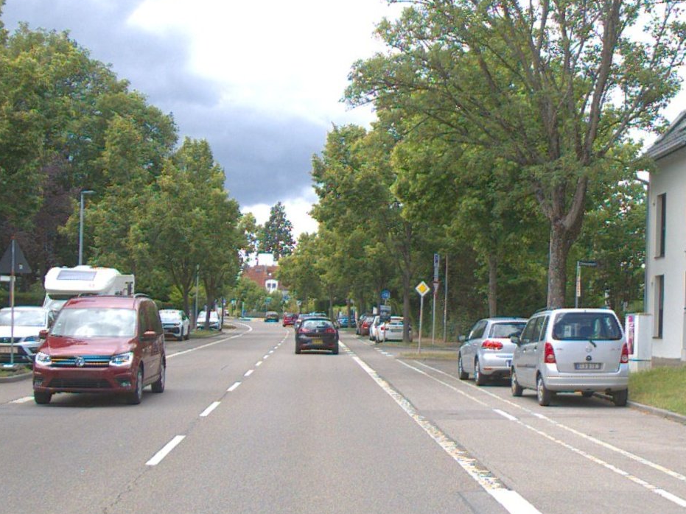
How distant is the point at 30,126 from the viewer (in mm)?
27583

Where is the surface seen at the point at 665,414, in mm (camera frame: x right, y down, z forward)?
(5151, 2389, 18771)

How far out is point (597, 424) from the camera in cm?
1713

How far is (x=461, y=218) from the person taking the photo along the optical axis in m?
47.3

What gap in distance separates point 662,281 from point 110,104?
3083 cm

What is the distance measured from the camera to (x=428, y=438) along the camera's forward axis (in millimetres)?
15230

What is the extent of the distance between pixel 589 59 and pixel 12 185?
18664mm

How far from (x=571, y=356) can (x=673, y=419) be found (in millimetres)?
2869

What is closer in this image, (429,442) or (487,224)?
(429,442)

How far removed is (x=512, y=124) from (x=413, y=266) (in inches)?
1223

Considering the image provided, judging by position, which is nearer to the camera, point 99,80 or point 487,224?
point 487,224

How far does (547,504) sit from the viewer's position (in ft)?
32.0

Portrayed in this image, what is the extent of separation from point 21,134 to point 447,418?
45.7 feet

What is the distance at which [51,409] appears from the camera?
19295mm

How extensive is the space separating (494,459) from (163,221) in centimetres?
4391

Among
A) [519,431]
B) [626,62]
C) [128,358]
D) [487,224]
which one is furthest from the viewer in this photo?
[487,224]

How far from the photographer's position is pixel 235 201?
72.9 metres

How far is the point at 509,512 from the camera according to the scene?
30.7ft

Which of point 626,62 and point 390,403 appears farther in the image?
point 626,62

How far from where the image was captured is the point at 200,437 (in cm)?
1510

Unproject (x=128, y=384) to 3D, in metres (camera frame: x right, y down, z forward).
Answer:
(-3.66, 2.08, 20.42)

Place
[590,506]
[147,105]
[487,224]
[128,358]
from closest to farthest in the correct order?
1. [590,506]
2. [128,358]
3. [487,224]
4. [147,105]

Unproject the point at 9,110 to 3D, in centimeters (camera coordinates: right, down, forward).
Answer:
(-828, -348, 3009)
